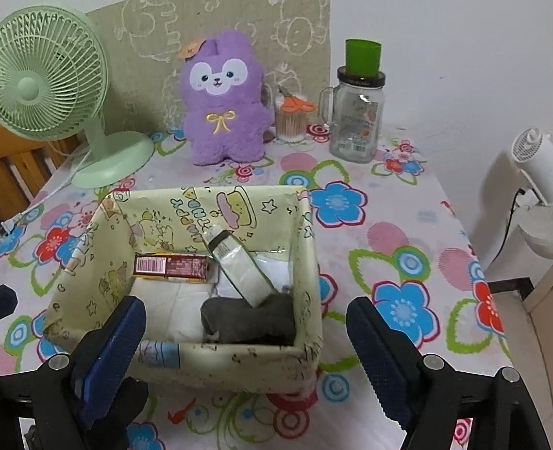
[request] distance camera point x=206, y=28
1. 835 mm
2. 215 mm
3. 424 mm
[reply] 3
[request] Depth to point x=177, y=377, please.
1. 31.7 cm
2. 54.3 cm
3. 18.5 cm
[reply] 3
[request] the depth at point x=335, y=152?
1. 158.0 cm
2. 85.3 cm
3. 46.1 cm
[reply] 3
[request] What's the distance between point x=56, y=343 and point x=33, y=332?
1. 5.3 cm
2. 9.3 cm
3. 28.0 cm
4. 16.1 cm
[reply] 4
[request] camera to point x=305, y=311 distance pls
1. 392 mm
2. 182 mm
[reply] 2
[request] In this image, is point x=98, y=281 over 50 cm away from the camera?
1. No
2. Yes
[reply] 1
